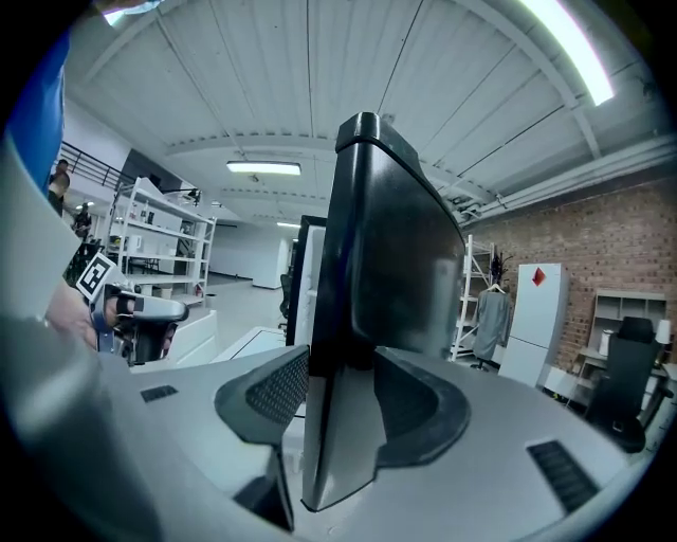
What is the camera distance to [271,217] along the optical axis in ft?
14.822

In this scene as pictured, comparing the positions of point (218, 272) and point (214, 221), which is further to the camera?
point (218, 272)

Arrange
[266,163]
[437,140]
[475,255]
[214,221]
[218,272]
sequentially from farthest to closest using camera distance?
[218,272]
[214,221]
[475,255]
[266,163]
[437,140]

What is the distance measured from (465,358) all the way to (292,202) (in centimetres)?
472.3

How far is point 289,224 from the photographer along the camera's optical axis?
15.298 feet

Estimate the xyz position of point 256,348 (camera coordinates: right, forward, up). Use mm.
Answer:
(-362, 594, -337)

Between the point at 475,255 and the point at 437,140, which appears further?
the point at 475,255

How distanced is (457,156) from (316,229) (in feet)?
8.015

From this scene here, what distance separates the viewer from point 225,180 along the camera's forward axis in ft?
9.323

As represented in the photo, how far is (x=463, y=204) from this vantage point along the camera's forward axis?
2400 mm

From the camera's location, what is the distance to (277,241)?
4777mm

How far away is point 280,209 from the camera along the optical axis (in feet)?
13.710

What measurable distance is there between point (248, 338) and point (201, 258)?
3.686 meters

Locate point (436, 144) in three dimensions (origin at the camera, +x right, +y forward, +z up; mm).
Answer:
(1176, 1510, 1555)

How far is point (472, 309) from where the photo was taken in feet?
7.057

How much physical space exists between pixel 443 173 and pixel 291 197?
3199mm

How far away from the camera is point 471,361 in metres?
1.920

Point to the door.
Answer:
(380, 265)
